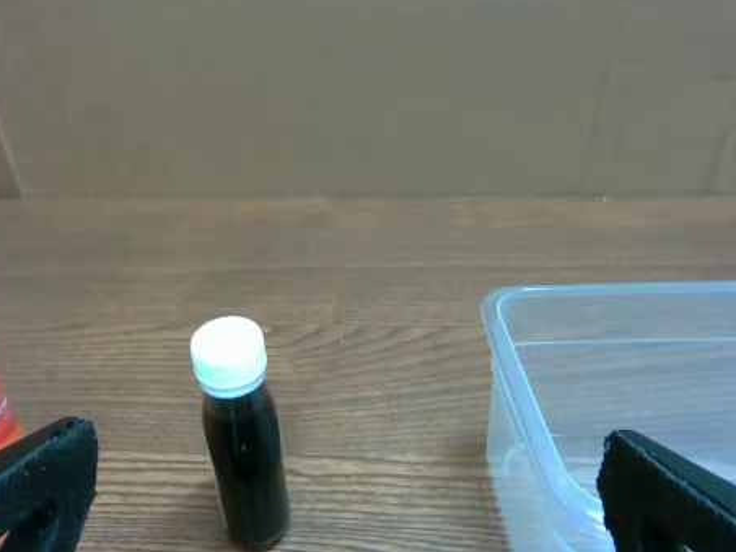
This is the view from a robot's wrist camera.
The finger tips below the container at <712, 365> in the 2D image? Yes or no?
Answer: Yes
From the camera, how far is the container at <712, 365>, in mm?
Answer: 272
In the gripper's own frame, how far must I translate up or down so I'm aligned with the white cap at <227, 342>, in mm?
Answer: 51 down
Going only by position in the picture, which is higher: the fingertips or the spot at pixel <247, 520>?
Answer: The fingertips
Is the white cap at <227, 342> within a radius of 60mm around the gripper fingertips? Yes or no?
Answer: No
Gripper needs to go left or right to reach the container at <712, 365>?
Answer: right
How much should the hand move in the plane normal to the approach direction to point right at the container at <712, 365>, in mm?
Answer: 190 to the right, then 96 down
